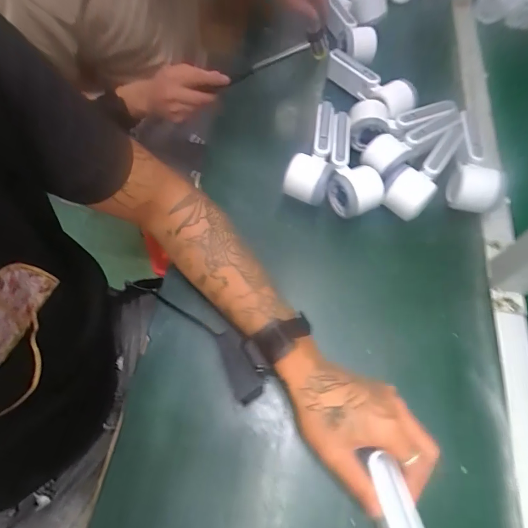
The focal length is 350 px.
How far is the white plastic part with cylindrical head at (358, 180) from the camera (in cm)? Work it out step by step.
Endpoints: (334, 118), (380, 204)
Physical size ≈ 13.3 cm
Size in the image = √((380 − 334)² + (204 − 118)²) = 98 px
Distance from the camera = focal length × physical size / size in the image = 350 × 13.3 / 98 = 47.5 cm
